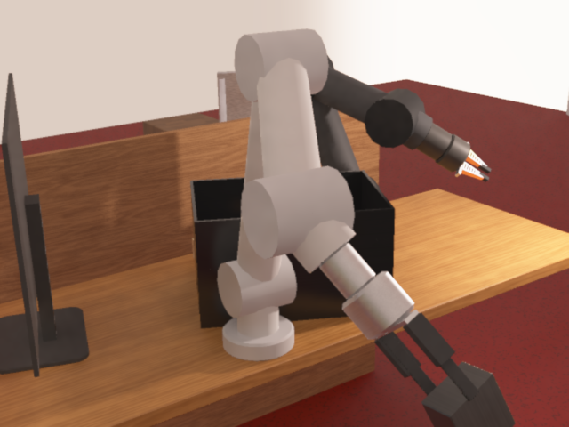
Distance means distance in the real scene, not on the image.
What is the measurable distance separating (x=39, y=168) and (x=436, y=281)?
0.968 meters

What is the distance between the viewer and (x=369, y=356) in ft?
9.159

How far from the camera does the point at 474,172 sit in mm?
1813

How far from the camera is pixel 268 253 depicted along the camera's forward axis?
101.0 cm

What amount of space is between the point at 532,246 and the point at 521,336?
3.935ft

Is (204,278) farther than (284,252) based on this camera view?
Yes

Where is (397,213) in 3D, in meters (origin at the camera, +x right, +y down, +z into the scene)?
(0.301, 0.001, 2.165)

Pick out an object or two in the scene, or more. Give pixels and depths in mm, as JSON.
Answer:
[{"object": "block", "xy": [466, 412], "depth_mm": 967}]

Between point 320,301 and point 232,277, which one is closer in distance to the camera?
point 232,277

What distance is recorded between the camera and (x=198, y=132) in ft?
7.126

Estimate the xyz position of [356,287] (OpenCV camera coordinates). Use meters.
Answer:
(0.089, 0.091, 1.004)

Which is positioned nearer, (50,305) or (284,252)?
(284,252)

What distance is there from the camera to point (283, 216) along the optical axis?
0.974 meters

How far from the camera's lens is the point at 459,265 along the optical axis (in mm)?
1836

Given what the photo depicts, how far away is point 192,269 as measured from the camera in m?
1.847

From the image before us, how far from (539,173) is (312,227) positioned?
4.242m

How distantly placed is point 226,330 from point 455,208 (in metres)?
0.932

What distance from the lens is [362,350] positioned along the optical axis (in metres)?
2.764
